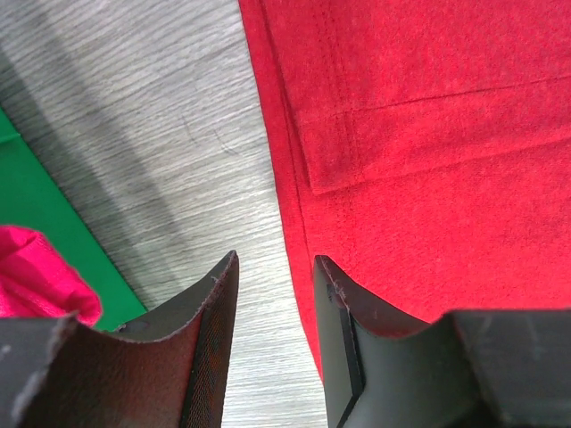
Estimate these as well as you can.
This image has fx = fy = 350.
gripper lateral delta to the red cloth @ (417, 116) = right: 0.059m
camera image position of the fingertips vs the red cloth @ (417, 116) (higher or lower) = lower
